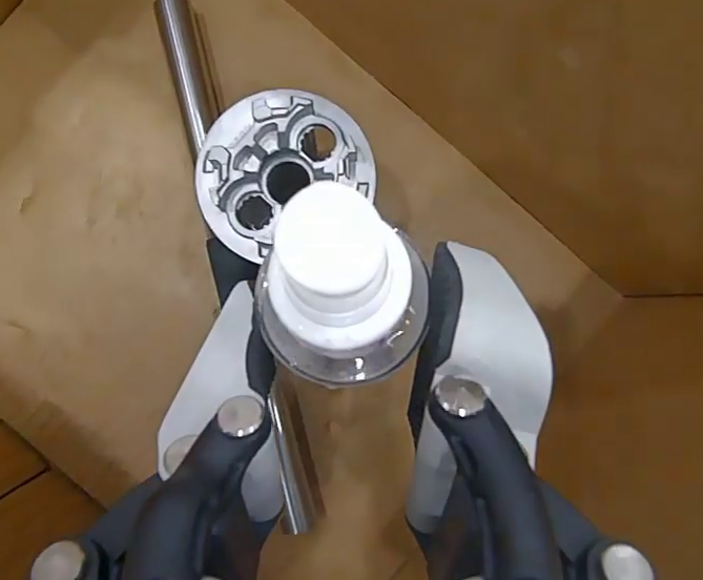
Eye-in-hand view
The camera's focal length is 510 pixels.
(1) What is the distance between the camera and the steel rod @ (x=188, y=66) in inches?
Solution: Its depth is about 8 inches.
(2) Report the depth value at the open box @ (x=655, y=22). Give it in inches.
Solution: The camera is 4 inches from the open box @ (x=655, y=22).
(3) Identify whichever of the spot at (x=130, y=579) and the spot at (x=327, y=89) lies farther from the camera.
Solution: The spot at (x=327, y=89) is the more distant one.
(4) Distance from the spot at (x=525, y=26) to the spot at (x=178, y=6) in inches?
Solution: I get 6 inches.
